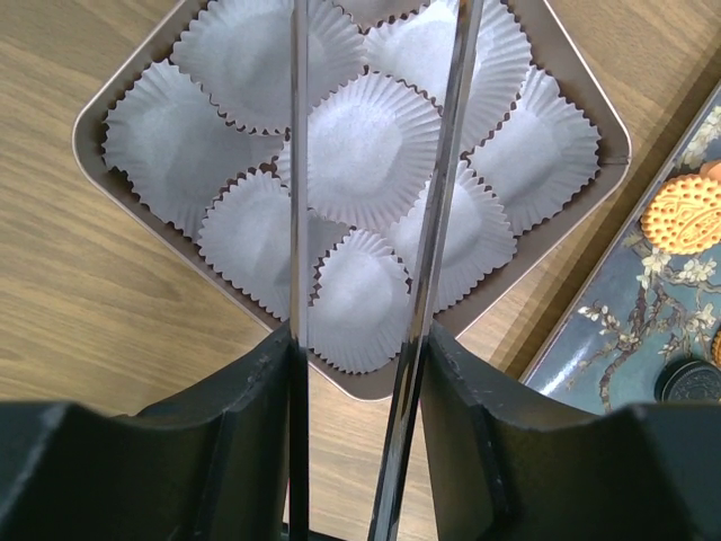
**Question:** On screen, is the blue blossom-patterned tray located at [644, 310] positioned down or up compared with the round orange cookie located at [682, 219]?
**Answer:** down

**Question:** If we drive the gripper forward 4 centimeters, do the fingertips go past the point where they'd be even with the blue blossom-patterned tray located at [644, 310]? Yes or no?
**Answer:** no

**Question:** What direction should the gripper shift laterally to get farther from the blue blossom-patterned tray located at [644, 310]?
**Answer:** left

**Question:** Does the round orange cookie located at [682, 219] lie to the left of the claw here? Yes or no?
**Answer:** no

